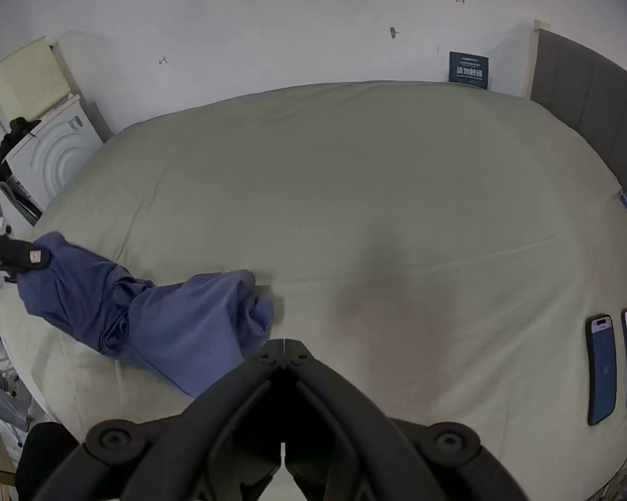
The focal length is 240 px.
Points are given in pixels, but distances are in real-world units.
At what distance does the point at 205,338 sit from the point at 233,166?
1.217 feet

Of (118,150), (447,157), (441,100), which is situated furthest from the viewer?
(118,150)

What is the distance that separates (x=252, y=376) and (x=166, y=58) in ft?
4.120

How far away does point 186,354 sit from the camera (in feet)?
0.697

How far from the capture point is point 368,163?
413 mm

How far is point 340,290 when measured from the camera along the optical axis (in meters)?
0.278

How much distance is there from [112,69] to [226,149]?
1.068 meters

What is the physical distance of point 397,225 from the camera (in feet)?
1.058

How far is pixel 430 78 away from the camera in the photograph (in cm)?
71.9

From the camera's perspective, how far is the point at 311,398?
6.6 centimetres

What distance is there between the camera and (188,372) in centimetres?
19.6

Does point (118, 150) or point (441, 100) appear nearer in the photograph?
point (441, 100)

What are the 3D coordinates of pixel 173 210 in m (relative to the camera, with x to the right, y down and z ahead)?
(-0.267, -0.074, 0.408)

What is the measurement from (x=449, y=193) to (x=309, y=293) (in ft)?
0.875

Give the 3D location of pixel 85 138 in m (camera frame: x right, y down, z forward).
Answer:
(-1.243, -0.608, 0.836)

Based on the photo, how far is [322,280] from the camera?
289mm

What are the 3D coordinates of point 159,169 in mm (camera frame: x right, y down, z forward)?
(-403, -212, 529)

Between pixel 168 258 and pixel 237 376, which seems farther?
pixel 168 258

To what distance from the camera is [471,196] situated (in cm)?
33.3

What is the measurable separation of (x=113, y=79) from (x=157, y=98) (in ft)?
1.089

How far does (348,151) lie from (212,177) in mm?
277

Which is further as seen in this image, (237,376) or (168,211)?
(168,211)

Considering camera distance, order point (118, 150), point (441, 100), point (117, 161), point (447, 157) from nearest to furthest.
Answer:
point (447, 157) → point (441, 100) → point (117, 161) → point (118, 150)
